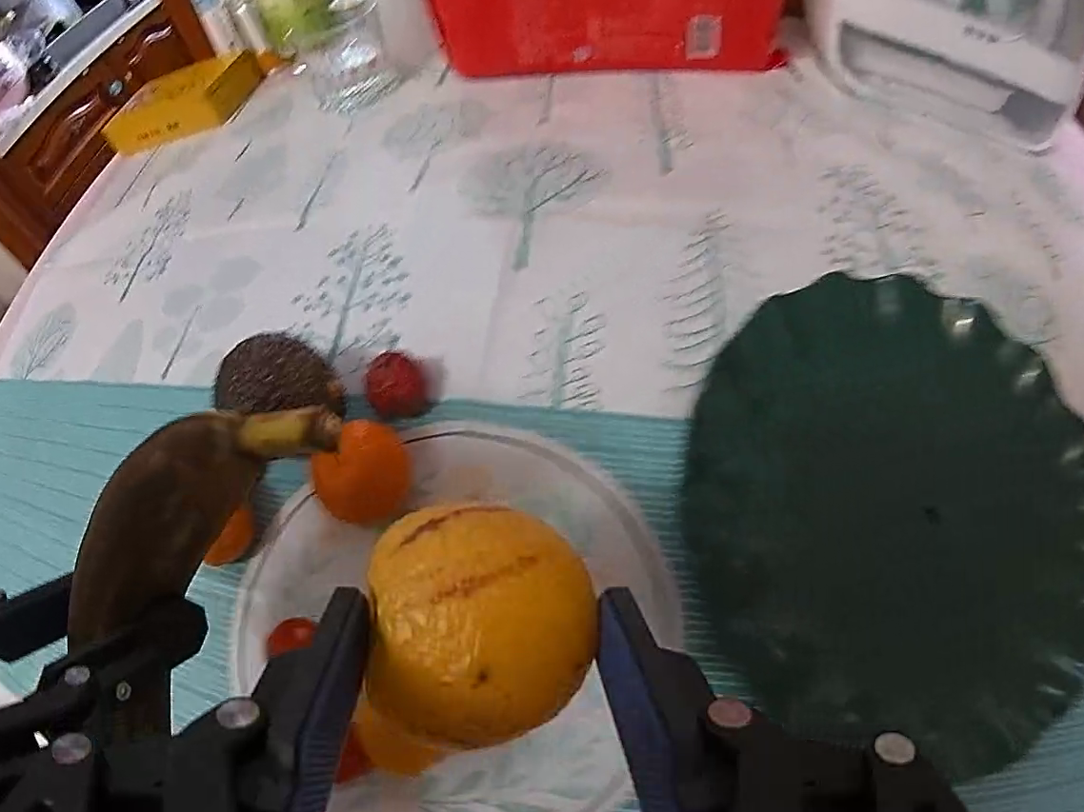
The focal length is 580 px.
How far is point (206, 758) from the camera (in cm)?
6.2
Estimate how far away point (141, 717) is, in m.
0.137
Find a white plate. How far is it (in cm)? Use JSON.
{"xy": [575, 795], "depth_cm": 19.8}
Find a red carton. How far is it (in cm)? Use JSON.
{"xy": [604, 5], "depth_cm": 33.7}
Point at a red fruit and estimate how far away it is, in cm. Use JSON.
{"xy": [396, 383], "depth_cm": 27.1}
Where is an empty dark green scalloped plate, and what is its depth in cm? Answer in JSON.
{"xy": [899, 547], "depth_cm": 20.0}
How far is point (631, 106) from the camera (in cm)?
37.3
